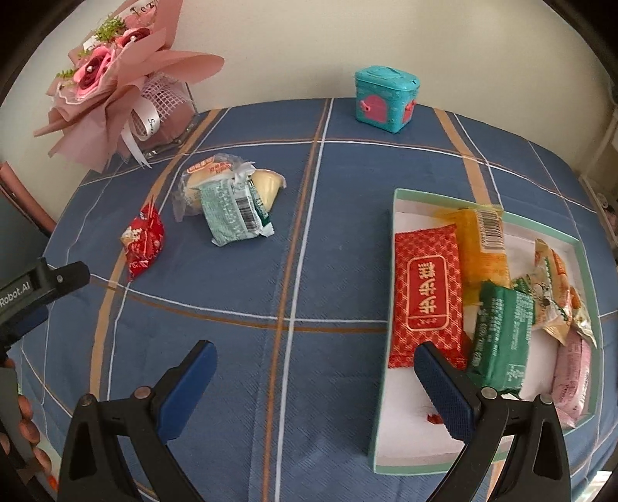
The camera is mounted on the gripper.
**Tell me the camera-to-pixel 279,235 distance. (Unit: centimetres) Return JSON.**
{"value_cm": 22.6}

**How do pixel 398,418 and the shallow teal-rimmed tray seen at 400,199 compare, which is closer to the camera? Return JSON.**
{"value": "pixel 398,418"}

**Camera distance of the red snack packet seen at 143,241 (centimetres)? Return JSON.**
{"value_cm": 19.3}

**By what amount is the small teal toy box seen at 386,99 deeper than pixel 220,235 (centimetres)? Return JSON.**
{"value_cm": 3.3}

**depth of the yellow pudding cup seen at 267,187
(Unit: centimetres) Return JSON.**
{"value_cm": 22.2}

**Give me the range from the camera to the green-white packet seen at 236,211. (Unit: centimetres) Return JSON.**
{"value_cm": 19.6}

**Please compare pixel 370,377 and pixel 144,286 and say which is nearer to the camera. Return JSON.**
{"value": "pixel 370,377"}

